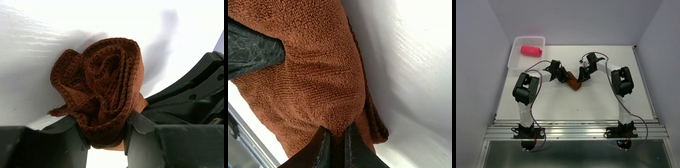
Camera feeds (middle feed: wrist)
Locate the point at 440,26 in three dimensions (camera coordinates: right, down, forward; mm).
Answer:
(41, -23, 100)

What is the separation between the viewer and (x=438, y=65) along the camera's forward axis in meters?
0.108

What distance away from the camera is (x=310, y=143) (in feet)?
0.344

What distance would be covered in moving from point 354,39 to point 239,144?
44.4cm

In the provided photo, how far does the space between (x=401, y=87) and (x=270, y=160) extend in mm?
345

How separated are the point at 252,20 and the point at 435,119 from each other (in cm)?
10.3

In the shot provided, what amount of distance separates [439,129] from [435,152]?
1.8 cm

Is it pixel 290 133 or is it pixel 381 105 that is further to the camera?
pixel 290 133

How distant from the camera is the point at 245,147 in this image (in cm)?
48.1

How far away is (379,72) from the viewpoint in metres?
0.135

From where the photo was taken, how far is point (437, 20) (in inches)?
3.91

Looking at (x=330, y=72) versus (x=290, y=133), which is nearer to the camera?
(x=330, y=72)

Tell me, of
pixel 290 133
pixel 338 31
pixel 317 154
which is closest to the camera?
pixel 317 154

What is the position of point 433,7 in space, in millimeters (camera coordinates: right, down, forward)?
(37, -31, 98)

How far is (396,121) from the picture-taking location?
0.145 meters

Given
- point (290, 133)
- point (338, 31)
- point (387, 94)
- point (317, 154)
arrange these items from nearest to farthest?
1. point (317, 154)
2. point (338, 31)
3. point (387, 94)
4. point (290, 133)

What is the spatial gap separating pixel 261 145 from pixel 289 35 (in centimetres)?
31.9

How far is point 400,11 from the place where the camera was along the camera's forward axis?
0.359 feet

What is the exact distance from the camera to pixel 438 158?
5.31 inches

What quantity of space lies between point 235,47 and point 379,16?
75 millimetres

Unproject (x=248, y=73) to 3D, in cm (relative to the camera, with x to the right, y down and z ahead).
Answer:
(-6.2, -0.7, 17.0)

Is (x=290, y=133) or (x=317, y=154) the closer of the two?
(x=317, y=154)

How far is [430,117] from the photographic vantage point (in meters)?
0.125
